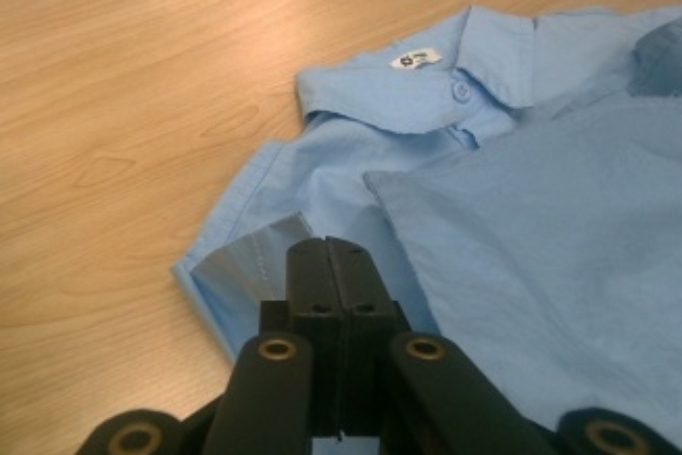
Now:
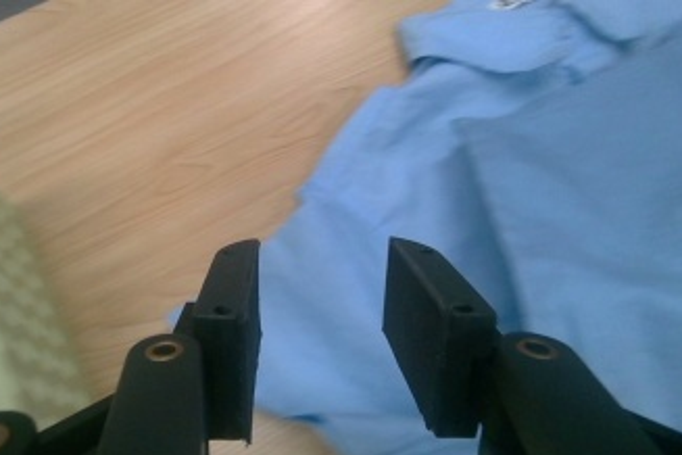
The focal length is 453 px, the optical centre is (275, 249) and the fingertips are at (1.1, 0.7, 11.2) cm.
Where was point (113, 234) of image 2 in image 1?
[19, 227]
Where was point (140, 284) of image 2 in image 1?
[44, 281]
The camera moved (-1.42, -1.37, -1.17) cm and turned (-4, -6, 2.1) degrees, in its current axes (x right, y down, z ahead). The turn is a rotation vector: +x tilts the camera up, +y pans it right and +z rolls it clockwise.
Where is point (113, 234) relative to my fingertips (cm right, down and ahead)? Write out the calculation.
Same point in image 1: (19, 227)
Lens distortion: small
Corrected for the turn = (19, 227) rotated by (4, 6, -2.1) degrees = (76, 205)
Parallax in x = 76 - 113 = -37 px
Pixels from centre = 76 - 275 = -199 px
Depth = (focal length · move right - pixels from centre · move ahead) / parallax = (453 · (-1.42) - (-199) · (-1.17)) / (-37) = (-643.26 - 232.83) / (-37) = -876.09 / (-37) = 23.7 cm
Right of the camera = (x - centre x) · depth / focal length = (113 - 275) · 23.7 / 453 = -8.5 cm
Down from the camera = (y - centre y) · depth / focal length = (234 - 249) · 23.7 / 453 = -0.8 cm
Offset = (right, down, depth) - fingertips = (-8.5, -0.8, 23.7) - (1.1, 0.7, 11.2) = (-9.6, -1.5, 12.5) cm
Between the fingers? no
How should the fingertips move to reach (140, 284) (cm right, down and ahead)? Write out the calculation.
Same point in image 1: (44, 281)
Lens distortion: small
Corrected for the turn = (44, 281) rotated by (4, 6, -2.1) degrees = (102, 256)
Parallax in x = 102 - 140 = -38 px
Pixels from centre = 102 - 275 = -173 px
Depth = (focal length · move right - pixels from centre · move ahead) / parallax = (453 · (-1.42) - (-173) · (-1.17)) / (-38) = (-643.26 - 202.41) / (-38) = -845.67 / (-38) = 22.3 cm
Right of the camera = (x - centre x) · depth / focal length = (140 - 275) · 22.3 / 453 = -6.6 cm
Down from the camera = (y - centre y) · depth / focal length = (284 - 249) · 22.3 / 453 = 1.7 cm
Offset = (right, down, depth) - fingertips = (-6.6, 1.7, 22.3) - (1.1, 0.7, 11.2) = (-7.7, 1.0, 11.1) cm
Between the fingers? no
